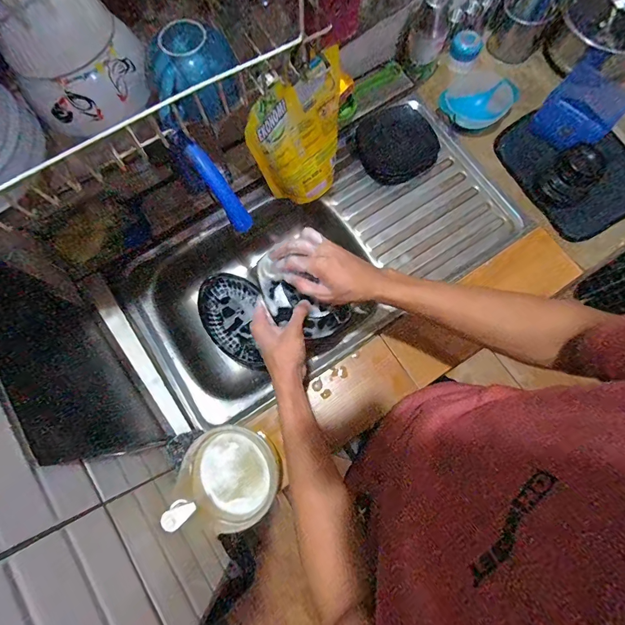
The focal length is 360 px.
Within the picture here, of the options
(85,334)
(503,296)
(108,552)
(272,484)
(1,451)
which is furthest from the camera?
(85,334)

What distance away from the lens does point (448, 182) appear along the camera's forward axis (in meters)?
0.721

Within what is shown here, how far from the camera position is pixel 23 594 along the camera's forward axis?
0.844 ft

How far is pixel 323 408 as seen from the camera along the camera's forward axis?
60.4cm

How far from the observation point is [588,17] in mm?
763

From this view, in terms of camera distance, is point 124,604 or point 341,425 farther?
point 341,425

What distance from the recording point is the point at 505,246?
0.683 metres

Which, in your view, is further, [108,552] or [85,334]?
[85,334]

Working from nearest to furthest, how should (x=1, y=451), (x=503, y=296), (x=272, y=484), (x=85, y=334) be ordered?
(x=1, y=451) < (x=503, y=296) < (x=272, y=484) < (x=85, y=334)

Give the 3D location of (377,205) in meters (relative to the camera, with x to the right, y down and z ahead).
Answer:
(0.134, -0.221, 0.735)

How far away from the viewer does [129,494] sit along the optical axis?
434 mm

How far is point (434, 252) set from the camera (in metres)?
0.698

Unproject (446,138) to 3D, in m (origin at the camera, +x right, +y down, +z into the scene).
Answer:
(0.274, -0.357, 0.728)

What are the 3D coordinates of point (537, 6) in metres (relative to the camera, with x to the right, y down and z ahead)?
(0.437, -0.592, 0.689)

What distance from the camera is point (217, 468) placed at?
54.5 centimetres

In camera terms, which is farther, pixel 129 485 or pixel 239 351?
pixel 239 351

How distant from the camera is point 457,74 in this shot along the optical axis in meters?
0.770

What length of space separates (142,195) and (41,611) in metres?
0.602

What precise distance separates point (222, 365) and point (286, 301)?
32.0 cm

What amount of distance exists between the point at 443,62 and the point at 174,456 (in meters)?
0.937

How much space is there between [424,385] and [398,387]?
4.4cm

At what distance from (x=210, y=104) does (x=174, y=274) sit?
320 millimetres

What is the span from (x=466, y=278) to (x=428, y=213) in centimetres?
15.6
